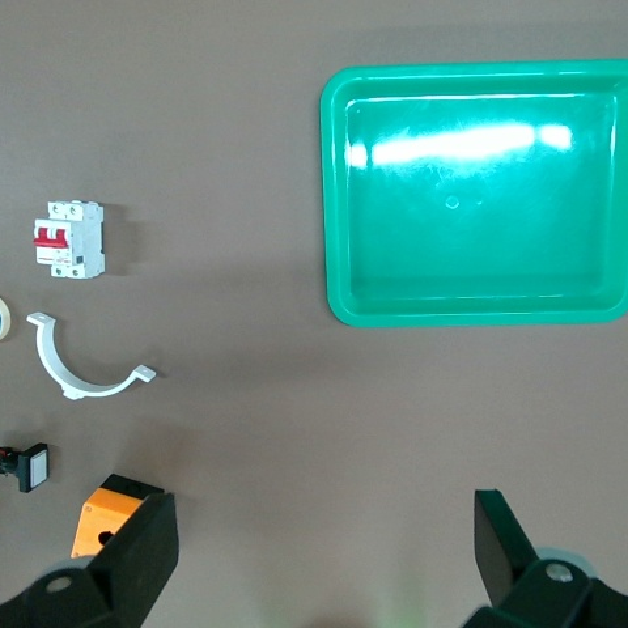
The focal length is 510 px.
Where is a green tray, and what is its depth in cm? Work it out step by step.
Position in the image: (484, 183)
Opposite edges: (487, 64), (492, 324)
Size in pixels = √((492 - 487)² + (324 - 64)²) = 260 px
Real size ≈ 26.2 cm
Depth = focal length · real size / size in pixels = 510 · 26.2 / 260 = 51.4 cm
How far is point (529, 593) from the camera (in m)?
0.10
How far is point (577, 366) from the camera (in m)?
0.58
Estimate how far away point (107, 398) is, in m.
0.61
